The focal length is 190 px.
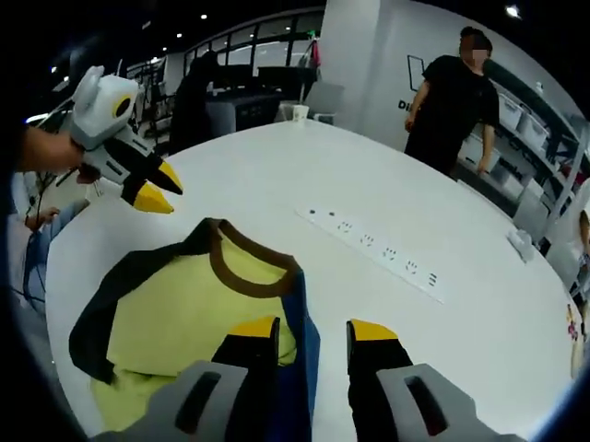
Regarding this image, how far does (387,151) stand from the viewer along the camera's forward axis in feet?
2.158

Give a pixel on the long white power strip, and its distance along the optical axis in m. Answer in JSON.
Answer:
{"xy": [372, 251], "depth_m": 0.282}

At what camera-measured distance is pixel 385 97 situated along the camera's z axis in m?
1.762

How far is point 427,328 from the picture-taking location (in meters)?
0.195

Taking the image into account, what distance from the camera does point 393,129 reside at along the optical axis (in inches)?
76.85

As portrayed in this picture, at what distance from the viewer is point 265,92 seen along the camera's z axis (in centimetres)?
185.3

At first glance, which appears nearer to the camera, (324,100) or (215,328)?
(215,328)

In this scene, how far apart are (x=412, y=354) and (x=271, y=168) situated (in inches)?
17.37

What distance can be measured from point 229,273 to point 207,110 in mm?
2351

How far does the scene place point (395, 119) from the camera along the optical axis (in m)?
1.863

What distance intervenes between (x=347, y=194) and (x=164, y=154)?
2.906m

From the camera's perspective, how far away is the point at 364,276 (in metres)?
0.248

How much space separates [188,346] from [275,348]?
0.457ft

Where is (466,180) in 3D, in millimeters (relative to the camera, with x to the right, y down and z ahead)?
(1722, -547, 1528)

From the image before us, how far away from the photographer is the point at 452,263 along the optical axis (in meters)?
0.282

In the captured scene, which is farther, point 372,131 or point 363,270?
point 372,131

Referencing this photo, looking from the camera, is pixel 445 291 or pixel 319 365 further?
pixel 445 291

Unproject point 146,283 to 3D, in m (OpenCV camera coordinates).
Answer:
(-0.201, 0.066, 0.177)
